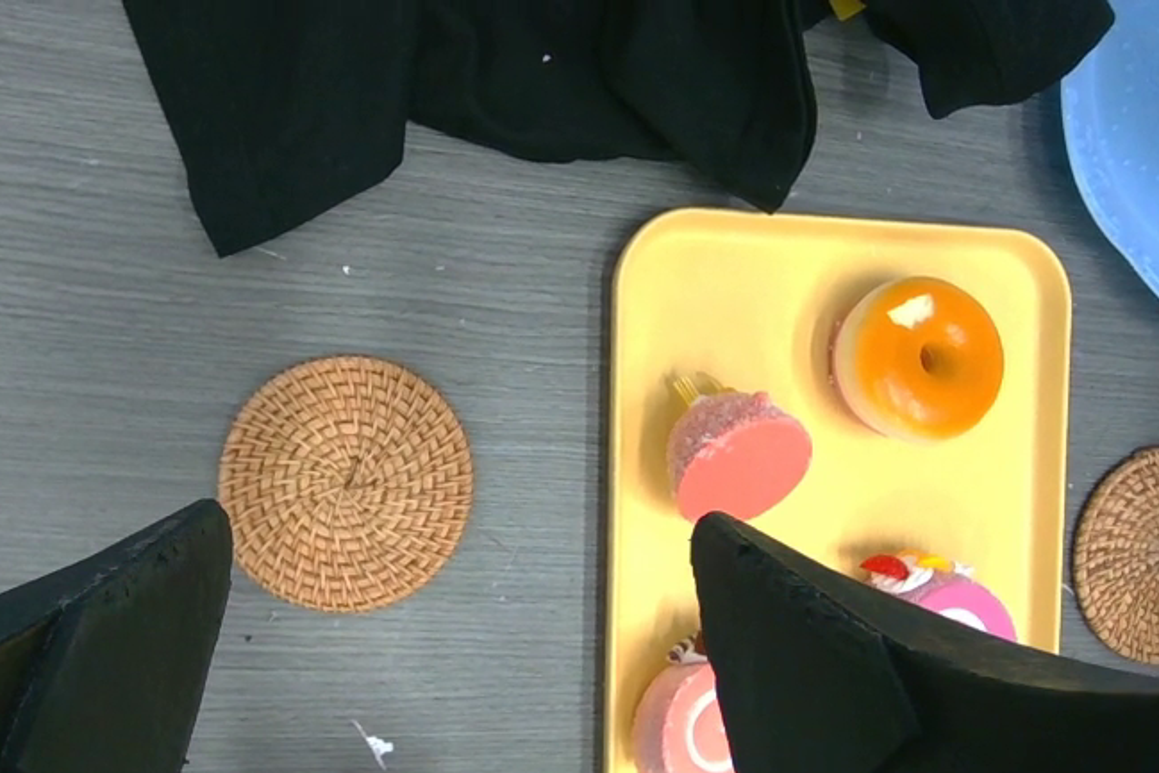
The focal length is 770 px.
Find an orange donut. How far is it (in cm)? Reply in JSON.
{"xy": [918, 357], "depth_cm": 31.0}
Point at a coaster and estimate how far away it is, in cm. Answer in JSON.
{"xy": [345, 473], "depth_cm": 29.4}
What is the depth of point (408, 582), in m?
0.301
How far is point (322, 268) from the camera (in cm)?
29.4
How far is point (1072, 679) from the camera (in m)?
0.065
